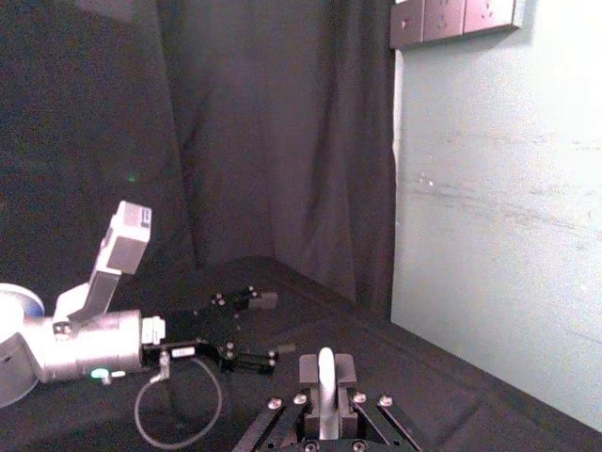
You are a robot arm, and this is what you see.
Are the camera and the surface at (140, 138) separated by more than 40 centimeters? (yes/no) Yes.
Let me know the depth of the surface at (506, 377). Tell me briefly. 78.8 centimeters from the camera.
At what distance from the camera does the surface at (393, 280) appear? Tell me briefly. Looks like 99.1 centimeters.
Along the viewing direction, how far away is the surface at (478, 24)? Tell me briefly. Close to 66.4 centimeters.
